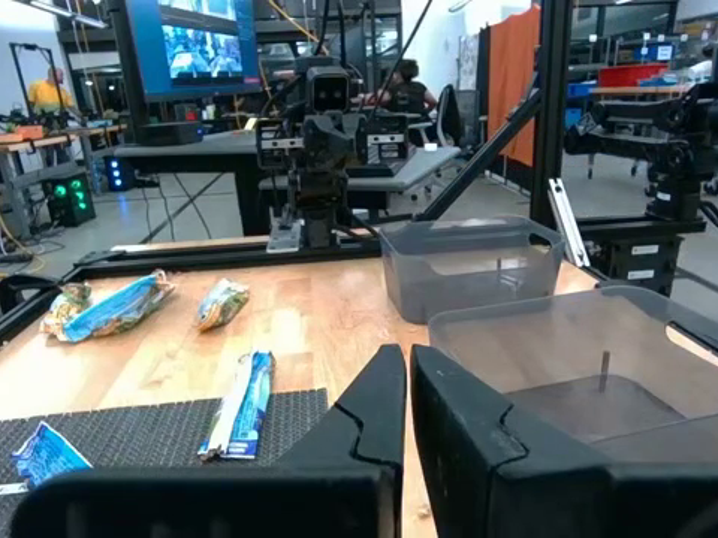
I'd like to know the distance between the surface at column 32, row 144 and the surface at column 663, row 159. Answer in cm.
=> roughly 393.2 centimeters
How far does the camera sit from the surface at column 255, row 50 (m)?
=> roughly 1.533 meters
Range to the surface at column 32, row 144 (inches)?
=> roughly 134.4 inches
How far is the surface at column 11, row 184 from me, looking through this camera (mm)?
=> roughly 3415 millimeters
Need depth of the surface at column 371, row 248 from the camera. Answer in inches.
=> roughly 29.4 inches
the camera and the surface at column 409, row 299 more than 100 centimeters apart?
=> no
